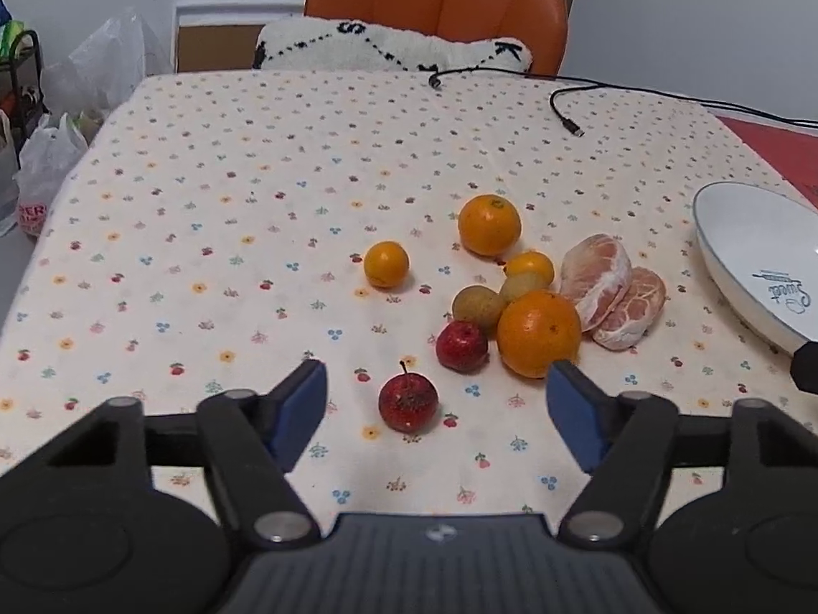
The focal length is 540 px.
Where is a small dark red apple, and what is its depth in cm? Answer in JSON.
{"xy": [463, 345], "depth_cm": 25.0}
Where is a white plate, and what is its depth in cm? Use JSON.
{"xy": [786, 267], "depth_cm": 37.8}
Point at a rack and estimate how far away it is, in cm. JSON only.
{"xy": [24, 53], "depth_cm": 122.3}
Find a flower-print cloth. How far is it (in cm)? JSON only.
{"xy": [195, 261], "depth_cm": 28.5}
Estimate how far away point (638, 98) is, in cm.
64.7
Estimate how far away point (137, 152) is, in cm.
36.5
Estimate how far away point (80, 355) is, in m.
0.216
